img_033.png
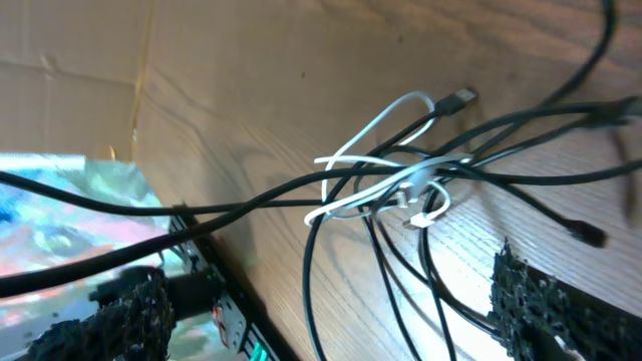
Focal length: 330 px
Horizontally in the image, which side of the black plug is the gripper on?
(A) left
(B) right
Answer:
(A) left
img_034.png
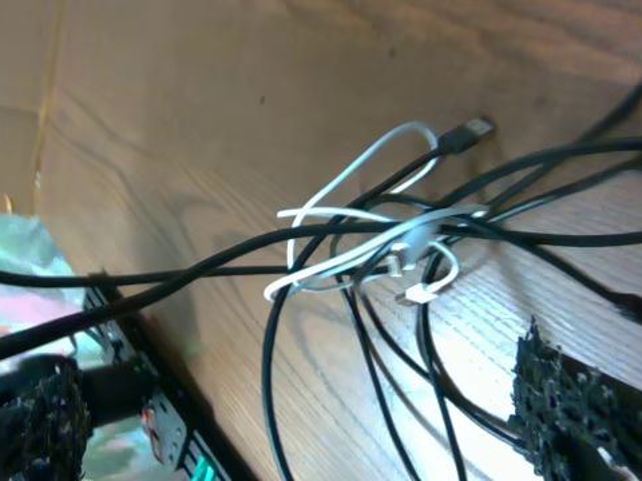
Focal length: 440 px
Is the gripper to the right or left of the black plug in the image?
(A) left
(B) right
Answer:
(A) left
